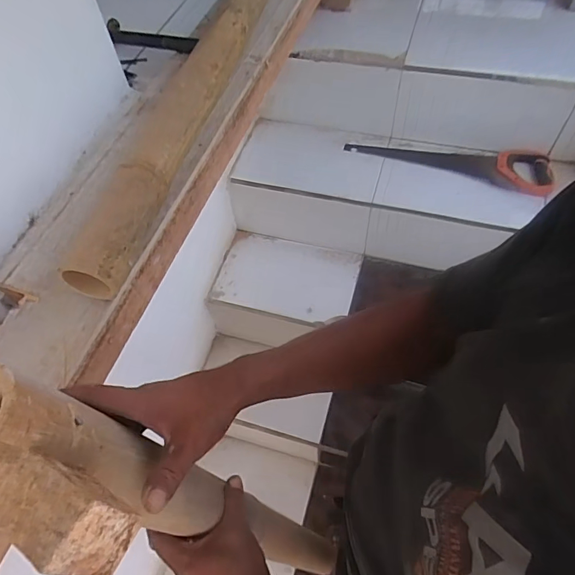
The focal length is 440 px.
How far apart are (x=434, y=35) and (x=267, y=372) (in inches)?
51.03

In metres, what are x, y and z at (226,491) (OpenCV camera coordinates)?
(-0.067, 0.223, 0.480)

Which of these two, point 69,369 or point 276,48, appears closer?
point 69,369

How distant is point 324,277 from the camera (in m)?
1.24

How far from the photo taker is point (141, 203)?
1.772ft

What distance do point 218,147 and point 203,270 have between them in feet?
2.20

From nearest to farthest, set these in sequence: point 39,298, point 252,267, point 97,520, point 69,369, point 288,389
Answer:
point 97,520, point 288,389, point 69,369, point 39,298, point 252,267

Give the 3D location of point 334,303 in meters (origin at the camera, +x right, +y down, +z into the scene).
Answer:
(0.127, 0.043, 1.199)

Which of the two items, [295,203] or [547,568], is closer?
[547,568]

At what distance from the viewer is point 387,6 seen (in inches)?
48.77

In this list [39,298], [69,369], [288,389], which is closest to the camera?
[288,389]

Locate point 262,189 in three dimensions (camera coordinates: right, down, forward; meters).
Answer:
(-0.065, -0.258, 1.151)

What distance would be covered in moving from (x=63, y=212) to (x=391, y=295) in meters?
0.82

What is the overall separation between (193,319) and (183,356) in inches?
4.66

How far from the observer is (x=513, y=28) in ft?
4.06

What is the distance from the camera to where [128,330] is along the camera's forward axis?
1.895 ft

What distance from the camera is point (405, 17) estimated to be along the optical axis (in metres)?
1.26

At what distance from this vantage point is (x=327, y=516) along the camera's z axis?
4.209 feet

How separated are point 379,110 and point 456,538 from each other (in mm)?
1120

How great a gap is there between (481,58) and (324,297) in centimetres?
90.2

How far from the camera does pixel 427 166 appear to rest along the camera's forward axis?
1120mm

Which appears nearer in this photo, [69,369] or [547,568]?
[547,568]

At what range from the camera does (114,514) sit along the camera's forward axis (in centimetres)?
24.0
